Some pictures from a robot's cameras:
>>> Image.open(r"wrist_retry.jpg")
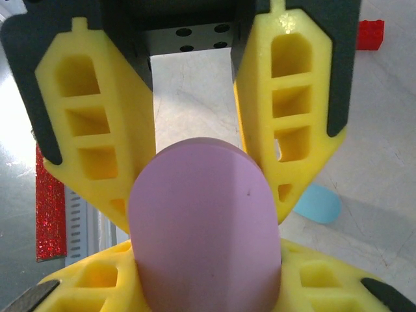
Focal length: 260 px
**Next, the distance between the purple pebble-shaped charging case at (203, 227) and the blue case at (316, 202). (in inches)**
~10.3 in

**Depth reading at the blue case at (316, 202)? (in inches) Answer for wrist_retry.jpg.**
Approximately 11.5 in.

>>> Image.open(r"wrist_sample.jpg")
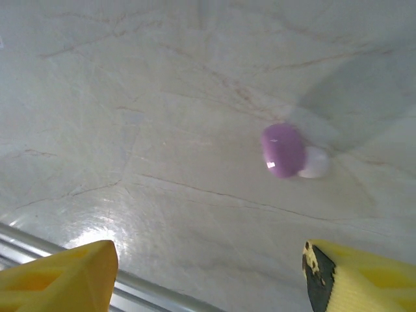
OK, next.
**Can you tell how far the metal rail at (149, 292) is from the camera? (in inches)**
Its depth is about 7.5 in.

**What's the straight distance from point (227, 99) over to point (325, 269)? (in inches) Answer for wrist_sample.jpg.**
It's about 2.8 in.

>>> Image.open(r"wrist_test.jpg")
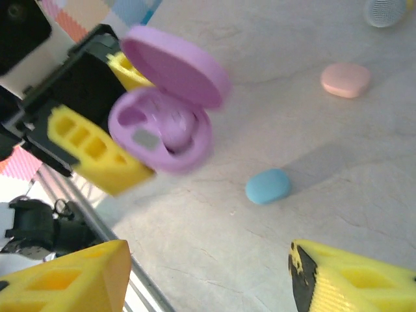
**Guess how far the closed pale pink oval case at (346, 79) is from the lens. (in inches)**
13.2 in from the camera.

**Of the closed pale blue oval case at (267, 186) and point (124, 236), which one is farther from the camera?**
It's point (124, 236).

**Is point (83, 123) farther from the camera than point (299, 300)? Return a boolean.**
True

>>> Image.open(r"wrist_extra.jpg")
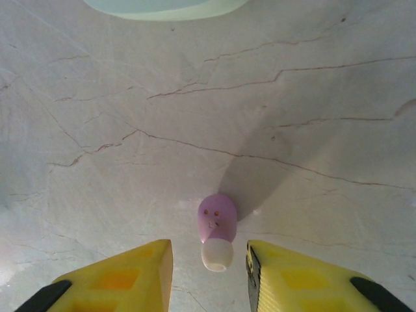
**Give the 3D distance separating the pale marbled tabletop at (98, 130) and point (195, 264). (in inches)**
Roughly 3.1 in in a straight line.

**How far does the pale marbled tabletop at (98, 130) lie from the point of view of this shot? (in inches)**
Somewhere near 4.6 in.

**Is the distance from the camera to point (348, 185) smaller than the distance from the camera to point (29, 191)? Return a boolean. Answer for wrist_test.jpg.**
True

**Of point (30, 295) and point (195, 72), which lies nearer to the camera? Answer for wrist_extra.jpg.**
It's point (195, 72).

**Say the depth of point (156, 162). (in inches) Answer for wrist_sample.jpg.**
It's about 5.4 in away.

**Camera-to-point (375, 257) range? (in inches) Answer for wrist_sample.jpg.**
The camera is 2.9 in from point (375, 257).

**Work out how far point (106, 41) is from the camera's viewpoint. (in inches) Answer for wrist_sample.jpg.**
Approximately 4.7 in.

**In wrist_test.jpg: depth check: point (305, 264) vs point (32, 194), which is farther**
That's point (32, 194).

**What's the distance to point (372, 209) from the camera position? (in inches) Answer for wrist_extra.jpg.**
Approximately 3.2 in.

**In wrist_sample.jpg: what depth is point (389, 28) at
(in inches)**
It's about 3.0 in away.

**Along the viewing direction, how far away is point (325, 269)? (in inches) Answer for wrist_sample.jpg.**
It's about 3.0 in away.

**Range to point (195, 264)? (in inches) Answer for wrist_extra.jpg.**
4.8 in from the camera.

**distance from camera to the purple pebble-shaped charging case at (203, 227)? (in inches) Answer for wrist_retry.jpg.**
Around 2.6 in.

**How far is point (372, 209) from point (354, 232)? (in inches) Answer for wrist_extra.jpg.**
Looks like 0.4 in.

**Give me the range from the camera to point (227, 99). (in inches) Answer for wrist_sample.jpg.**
Depth: 4.2 in.

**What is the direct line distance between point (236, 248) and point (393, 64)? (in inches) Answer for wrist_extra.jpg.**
Estimated: 3.3 in.

